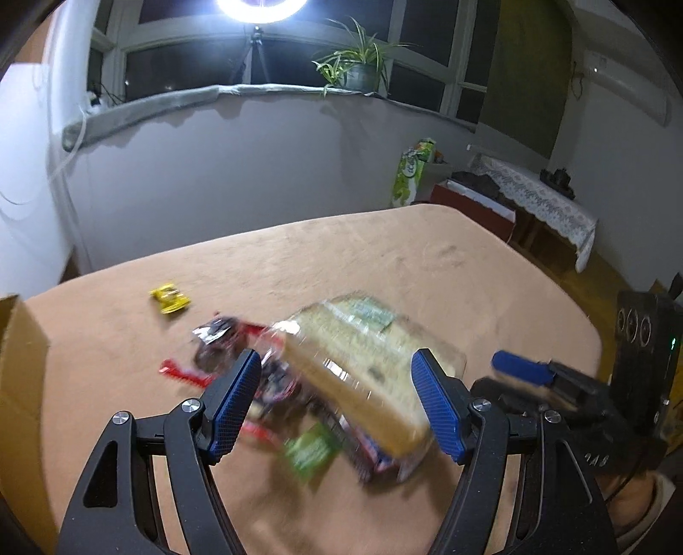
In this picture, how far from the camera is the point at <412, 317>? ~24.5cm
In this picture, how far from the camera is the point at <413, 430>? ~11.4cm
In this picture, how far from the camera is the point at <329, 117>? ~65.9cm
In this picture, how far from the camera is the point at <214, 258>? ~27.0cm
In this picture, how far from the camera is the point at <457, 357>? ~16.0cm
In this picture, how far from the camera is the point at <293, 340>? ~15.4cm
